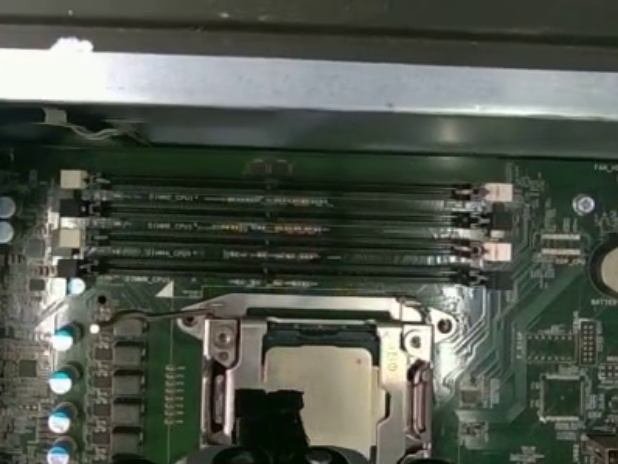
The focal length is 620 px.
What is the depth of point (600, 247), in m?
0.228
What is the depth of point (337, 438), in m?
0.217
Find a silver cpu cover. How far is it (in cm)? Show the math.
Pixel: (356, 354)
Edge pixels: (204, 350), (433, 396)
Apparent size = sqrt((433 - 204)^2 + (396 - 350)^2) = 234 px
True size: about 8.4 cm
Distance from the camera = focal length * true size / apparent size = 620 * 8.4 / 234 = 22.3 cm
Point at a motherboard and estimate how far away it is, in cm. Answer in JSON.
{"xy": [90, 295], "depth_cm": 22.6}
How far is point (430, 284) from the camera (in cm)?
22.7
